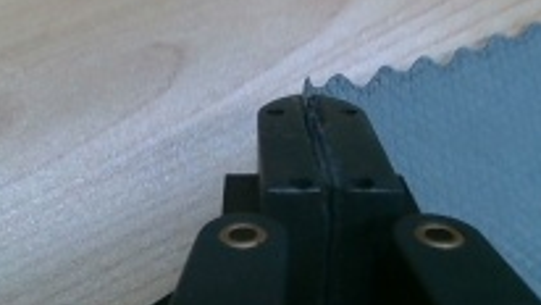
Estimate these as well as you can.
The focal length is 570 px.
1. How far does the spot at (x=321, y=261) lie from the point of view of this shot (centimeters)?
8.4
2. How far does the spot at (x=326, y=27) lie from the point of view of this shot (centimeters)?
14.9
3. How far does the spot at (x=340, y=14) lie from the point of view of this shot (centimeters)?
15.2
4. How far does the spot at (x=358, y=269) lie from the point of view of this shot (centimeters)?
8.4
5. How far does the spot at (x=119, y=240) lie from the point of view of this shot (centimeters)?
12.1
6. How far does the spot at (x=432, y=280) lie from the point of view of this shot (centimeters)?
6.7
